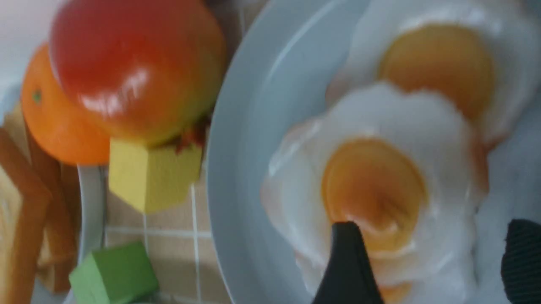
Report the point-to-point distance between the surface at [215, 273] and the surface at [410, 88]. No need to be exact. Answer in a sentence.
As the crow flies, the surface at [215, 273] to the surface at [410, 88] is 6 inches.
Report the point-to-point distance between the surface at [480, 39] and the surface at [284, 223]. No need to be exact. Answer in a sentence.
As the crow flies, the surface at [480, 39] to the surface at [284, 223] is 4 inches.
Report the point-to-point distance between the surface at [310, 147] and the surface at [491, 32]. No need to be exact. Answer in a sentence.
As the crow flies, the surface at [310, 147] to the surface at [491, 32] is 3 inches.
